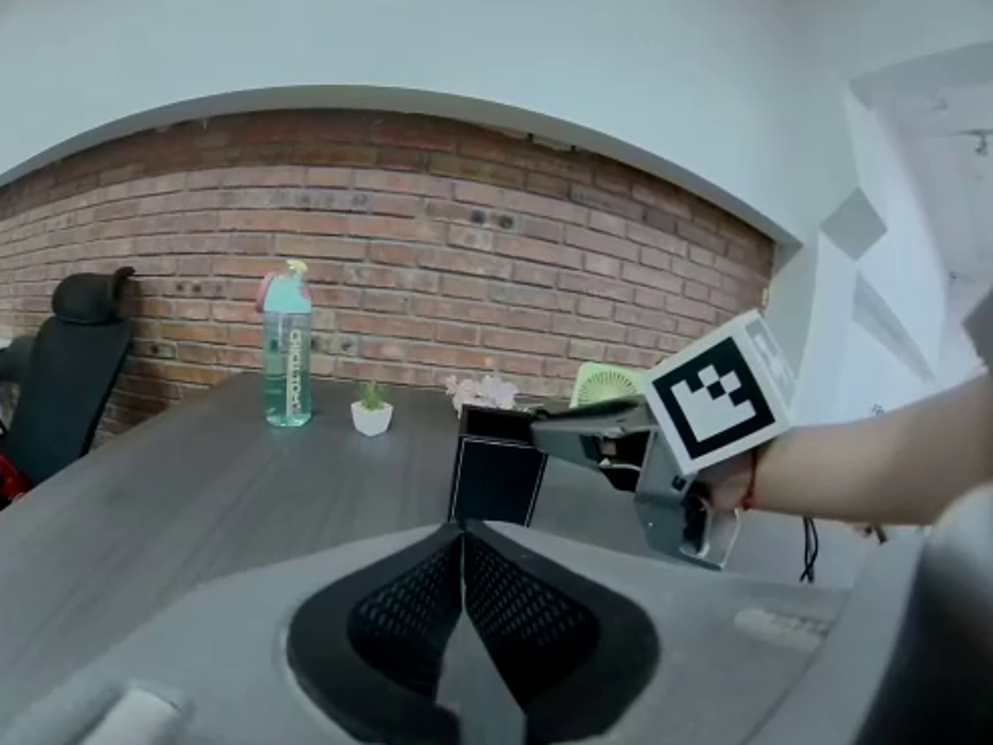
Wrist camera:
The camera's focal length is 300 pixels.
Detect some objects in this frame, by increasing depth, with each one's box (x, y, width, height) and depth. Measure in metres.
- black box: [448, 406, 99, 119]; 0.291 m
- clear green water bottle: [262, 260, 51, 168]; 0.431 m
- small potted plant: [351, 382, 43, 54]; 0.490 m
- pink flower: [444, 376, 75, 38]; 0.562 m

